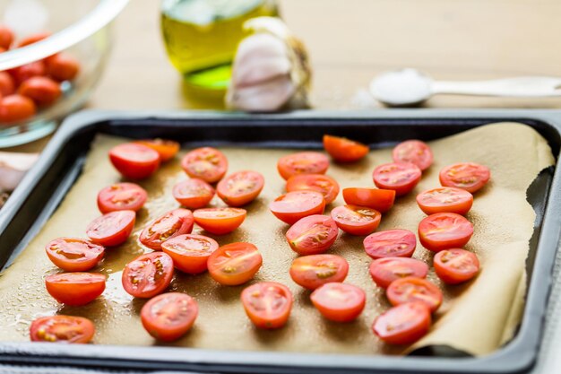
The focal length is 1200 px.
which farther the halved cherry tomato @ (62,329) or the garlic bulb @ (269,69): garlic bulb
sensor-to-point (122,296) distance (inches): 24.0
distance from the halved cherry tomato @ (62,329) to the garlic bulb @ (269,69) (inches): 9.1
